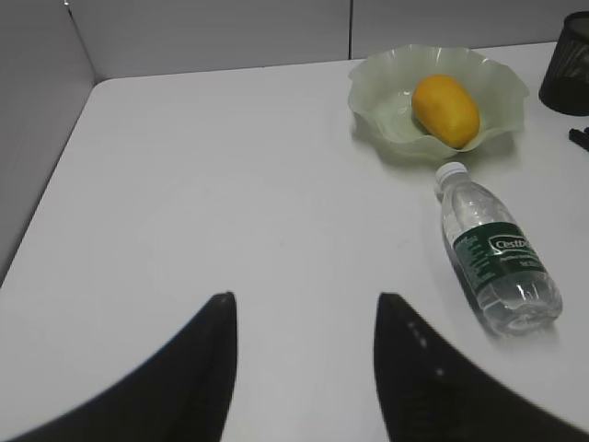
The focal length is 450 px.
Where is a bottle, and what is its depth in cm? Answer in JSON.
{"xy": [516, 292], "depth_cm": 34.2}
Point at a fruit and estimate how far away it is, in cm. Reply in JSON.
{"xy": [444, 108], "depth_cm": 52.3}
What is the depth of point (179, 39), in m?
0.672
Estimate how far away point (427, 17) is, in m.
0.678
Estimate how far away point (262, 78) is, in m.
0.684
